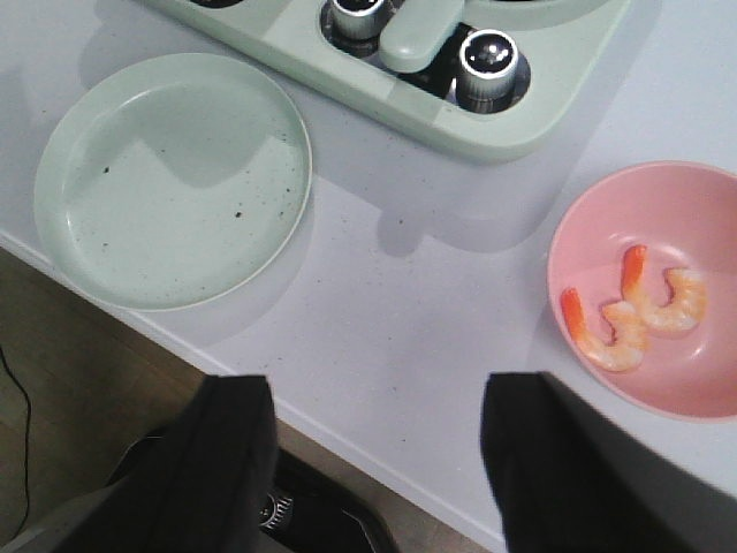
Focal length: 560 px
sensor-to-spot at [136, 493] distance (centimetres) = 7.5
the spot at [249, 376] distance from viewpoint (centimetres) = 10.4
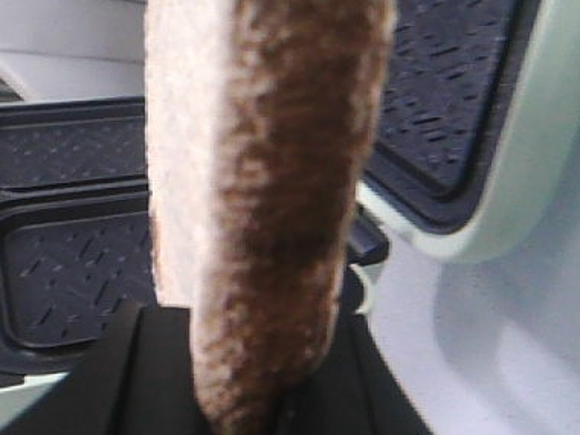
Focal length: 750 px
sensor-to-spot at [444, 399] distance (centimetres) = 37.3
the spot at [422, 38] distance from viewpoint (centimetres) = 30.0
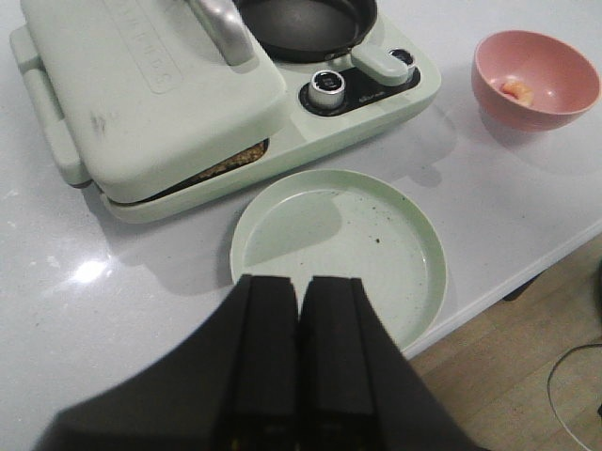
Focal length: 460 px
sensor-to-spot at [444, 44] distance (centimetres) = 59.7
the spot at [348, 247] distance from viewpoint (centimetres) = 41.9
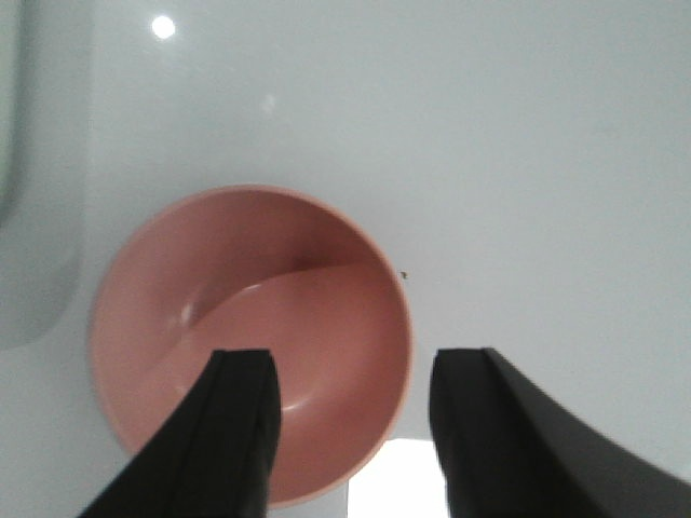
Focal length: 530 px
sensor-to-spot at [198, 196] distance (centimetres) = 23.6
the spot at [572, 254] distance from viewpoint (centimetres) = 28.8
